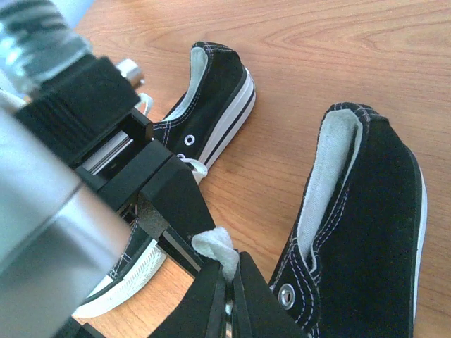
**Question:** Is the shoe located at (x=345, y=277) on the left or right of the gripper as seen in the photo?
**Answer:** Right

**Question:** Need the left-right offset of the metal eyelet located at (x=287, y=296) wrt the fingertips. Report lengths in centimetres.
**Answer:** Right 2.5 centimetres

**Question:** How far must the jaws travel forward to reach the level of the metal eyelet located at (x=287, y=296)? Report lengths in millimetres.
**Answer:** ~10 millimetres

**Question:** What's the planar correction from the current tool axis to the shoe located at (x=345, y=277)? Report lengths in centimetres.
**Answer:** Right 5.6 centimetres; down 3.2 centimetres

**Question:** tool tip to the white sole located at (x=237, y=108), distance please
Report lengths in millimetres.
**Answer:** ~163 millimetres

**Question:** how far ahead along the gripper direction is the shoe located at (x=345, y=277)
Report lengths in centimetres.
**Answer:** ~2.5 centimetres

